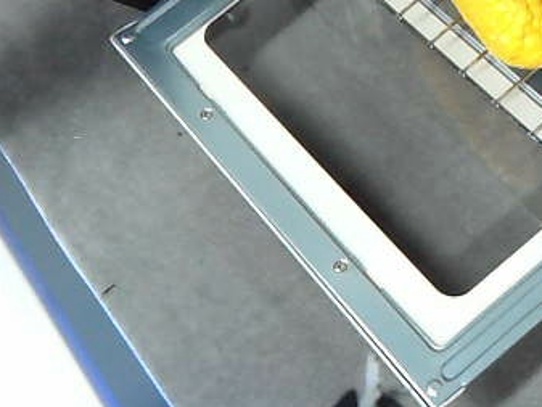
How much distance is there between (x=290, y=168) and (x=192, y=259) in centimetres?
8.5

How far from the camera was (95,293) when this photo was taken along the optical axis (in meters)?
0.438

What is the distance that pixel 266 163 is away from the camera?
39.2 centimetres

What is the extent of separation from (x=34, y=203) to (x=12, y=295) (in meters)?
0.059

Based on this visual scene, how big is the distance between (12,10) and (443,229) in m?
0.343

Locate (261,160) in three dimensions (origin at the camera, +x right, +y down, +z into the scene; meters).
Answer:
(-0.005, -0.023, 0.392)

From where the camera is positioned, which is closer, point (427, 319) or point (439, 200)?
point (427, 319)

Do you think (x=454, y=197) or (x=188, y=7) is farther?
(x=188, y=7)

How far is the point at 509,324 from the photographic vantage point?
32.2 centimetres

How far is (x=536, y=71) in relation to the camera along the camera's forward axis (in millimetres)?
367

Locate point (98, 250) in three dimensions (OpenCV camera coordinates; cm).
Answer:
(-10.1, 2.9, 44.9)

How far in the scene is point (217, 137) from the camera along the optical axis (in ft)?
1.309

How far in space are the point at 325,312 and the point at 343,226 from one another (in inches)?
2.16

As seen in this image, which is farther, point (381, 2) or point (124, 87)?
point (124, 87)

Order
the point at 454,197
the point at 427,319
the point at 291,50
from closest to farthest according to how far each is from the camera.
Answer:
the point at 427,319
the point at 454,197
the point at 291,50

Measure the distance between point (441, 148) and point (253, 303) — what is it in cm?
13.9

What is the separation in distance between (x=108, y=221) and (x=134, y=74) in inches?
4.00

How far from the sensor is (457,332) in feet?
1.064

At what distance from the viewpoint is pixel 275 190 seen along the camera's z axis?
383 millimetres

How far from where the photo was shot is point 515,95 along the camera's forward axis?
0.370m

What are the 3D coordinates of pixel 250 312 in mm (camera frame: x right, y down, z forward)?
(-12, 61, 405)

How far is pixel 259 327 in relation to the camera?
15.75 inches

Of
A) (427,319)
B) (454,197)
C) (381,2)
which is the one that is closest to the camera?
(427,319)
